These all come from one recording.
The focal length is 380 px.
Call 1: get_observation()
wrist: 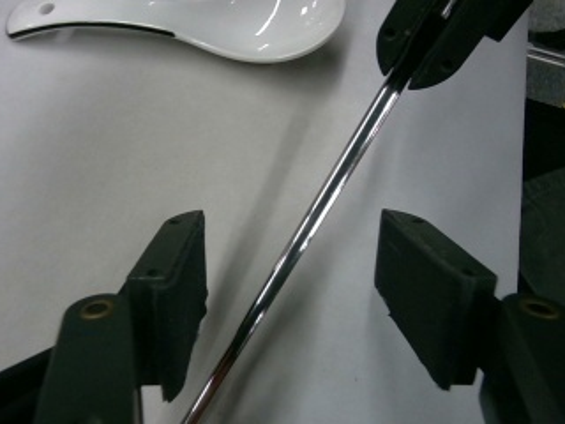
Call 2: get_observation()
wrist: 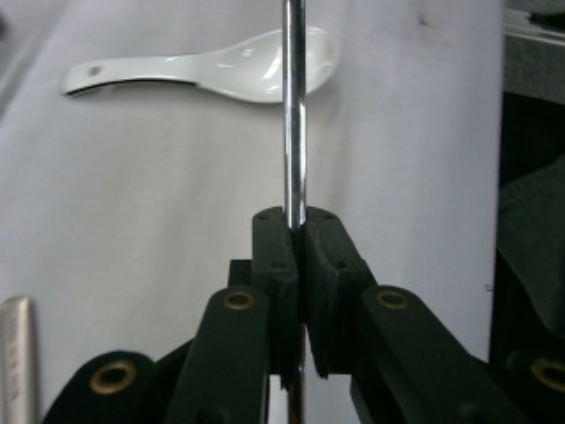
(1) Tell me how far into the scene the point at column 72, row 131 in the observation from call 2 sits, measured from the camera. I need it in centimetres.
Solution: 17.9
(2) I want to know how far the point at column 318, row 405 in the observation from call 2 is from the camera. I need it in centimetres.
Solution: 14.2
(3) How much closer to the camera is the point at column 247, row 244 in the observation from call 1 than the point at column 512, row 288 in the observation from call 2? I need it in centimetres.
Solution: 8.8
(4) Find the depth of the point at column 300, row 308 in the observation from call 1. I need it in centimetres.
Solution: 12.8
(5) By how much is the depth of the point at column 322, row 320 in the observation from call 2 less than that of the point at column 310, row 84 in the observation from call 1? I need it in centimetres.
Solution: 8.2
